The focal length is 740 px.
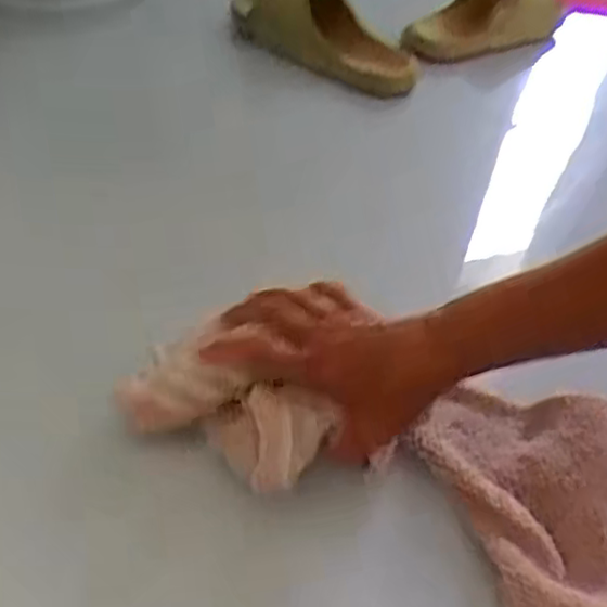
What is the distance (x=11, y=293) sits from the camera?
120.2cm

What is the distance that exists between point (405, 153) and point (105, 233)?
0.458 m

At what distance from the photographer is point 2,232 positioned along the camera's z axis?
1050 millimetres

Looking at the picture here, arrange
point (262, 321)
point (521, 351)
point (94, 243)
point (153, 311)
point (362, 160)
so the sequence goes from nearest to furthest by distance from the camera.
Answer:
point (521, 351), point (262, 321), point (362, 160), point (94, 243), point (153, 311)

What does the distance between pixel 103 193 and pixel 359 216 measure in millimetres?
374

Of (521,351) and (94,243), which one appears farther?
(94,243)

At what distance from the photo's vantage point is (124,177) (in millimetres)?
996

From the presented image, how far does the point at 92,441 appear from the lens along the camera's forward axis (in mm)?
560

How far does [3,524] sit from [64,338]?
756 millimetres

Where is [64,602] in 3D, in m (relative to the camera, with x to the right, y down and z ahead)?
(-0.192, 0.239, 0.586)

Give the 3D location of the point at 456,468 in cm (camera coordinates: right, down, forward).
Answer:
(11.5, 12.4, 55.4)

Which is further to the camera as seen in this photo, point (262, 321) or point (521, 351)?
point (262, 321)

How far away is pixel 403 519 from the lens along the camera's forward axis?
0.603m

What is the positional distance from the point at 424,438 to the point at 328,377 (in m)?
0.126

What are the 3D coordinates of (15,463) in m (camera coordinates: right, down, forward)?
(-0.218, 0.121, 0.556)

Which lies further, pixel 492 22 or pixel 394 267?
pixel 394 267

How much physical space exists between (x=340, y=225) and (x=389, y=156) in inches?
5.11

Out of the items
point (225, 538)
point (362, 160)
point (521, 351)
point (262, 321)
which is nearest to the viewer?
point (521, 351)

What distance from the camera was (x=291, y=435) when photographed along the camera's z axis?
49.5 cm

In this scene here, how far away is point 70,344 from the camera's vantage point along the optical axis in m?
1.309

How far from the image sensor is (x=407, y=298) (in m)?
1.377

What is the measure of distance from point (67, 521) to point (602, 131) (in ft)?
7.646

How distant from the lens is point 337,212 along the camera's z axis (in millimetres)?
1093
